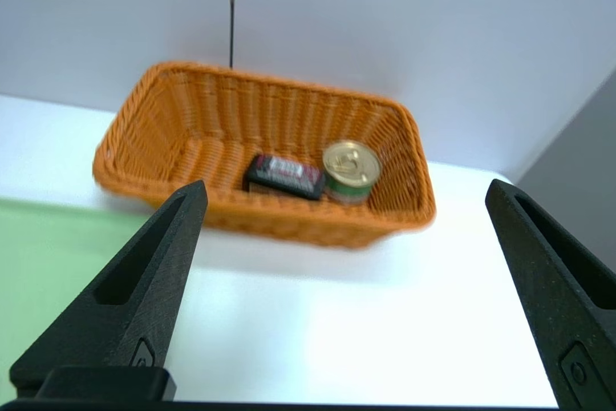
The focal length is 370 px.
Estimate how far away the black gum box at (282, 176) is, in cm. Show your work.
True size ≈ 7.8 cm
Edge pixels: (245, 172), (324, 181)
Size in pixels = √((324 - 245)² + (181 - 172)²) = 80 px
Distance from the camera = focal length × true size / size in pixels = 370 × 7.8 / 80 = 36.1 cm
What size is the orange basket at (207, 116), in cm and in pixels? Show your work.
True size ≈ 29.4 cm
Edge pixels: (109, 127), (431, 186)
Size in pixels = √((431 - 109)² + (186 - 127)²) = 327 px
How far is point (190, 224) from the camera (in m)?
0.104
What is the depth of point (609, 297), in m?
0.078
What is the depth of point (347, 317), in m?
0.342
